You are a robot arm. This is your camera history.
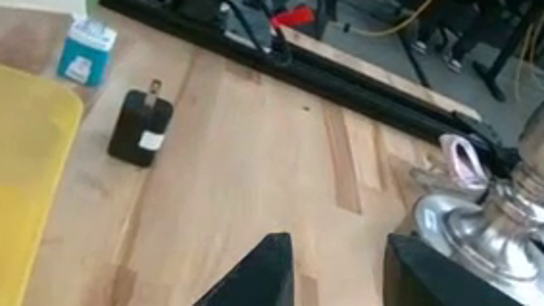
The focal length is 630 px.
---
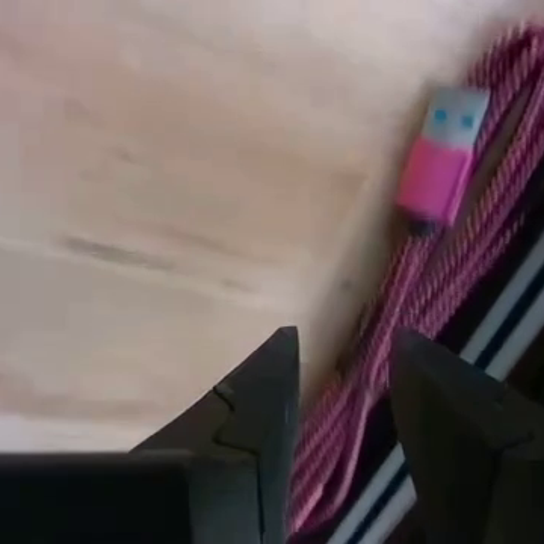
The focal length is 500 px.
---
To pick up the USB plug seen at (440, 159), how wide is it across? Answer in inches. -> 0.6 inches
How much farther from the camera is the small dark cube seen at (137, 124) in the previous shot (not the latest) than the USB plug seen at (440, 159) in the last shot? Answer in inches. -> 11.3 inches
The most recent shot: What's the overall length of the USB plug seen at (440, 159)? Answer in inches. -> 1.3 inches
